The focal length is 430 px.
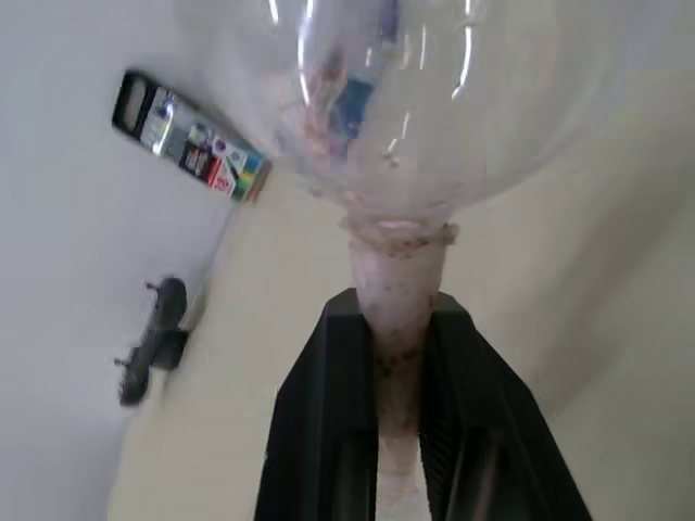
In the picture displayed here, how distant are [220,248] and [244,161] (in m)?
0.17

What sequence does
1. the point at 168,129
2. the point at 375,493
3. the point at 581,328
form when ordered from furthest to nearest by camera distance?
the point at 168,129, the point at 581,328, the point at 375,493

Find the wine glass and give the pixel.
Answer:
(402, 118)

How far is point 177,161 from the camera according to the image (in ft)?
1.67

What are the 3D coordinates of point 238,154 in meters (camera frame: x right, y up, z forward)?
(-0.119, 0.121, 0.487)

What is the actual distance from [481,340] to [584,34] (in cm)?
11.3

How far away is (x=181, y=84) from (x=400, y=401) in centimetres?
52.6

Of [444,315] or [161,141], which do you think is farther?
[161,141]

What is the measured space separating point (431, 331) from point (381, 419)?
19 mm

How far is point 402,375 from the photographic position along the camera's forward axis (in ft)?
0.24

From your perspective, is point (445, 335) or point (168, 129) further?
point (168, 129)

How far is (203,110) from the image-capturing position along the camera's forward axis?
0.53 m

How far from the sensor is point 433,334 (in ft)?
0.24

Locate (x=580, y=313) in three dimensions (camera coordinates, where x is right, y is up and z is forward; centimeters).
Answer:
(6.3, -1.4, 11.3)

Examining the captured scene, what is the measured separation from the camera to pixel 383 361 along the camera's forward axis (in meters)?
0.07

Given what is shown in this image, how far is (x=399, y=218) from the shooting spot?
2.70 inches

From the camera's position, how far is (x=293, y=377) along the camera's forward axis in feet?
0.22

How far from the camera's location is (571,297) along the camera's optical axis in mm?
117
